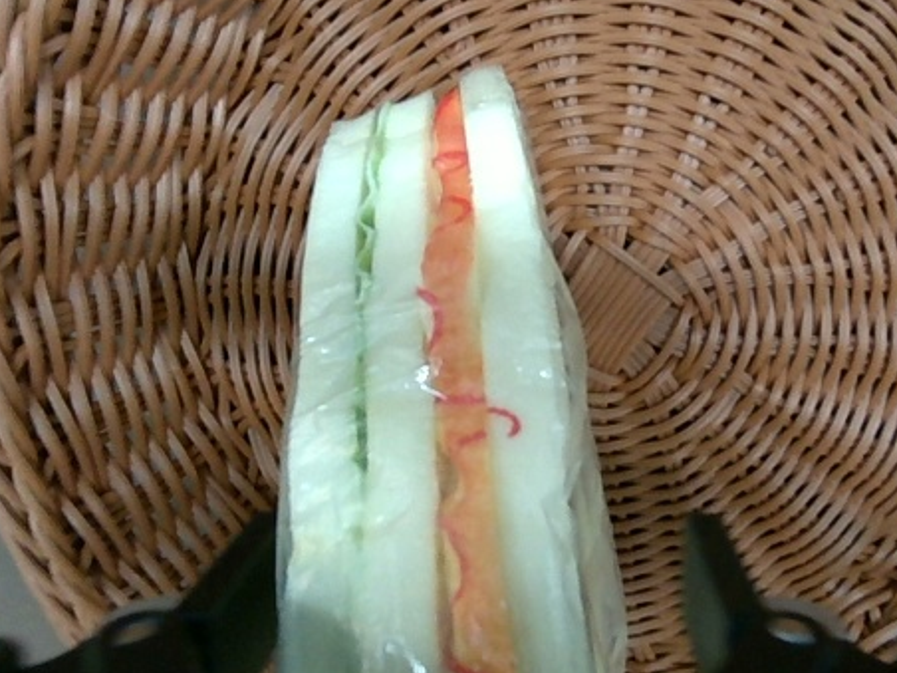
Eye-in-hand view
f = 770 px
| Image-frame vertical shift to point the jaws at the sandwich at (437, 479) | Up |
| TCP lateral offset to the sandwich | Left: 0.3 inches |
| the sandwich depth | 5.0 inches |
